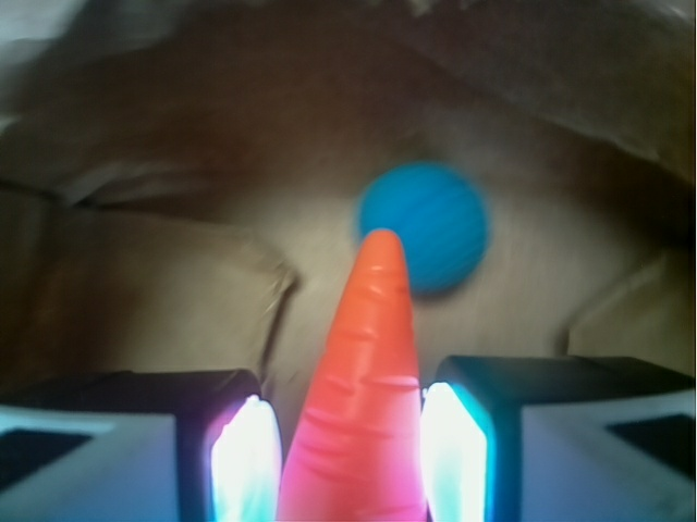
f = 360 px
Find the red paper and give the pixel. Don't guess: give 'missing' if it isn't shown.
missing
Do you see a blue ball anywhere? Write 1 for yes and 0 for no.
1
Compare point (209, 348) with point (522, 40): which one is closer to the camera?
Point (522, 40)
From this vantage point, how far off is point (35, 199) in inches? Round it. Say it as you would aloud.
Five inches
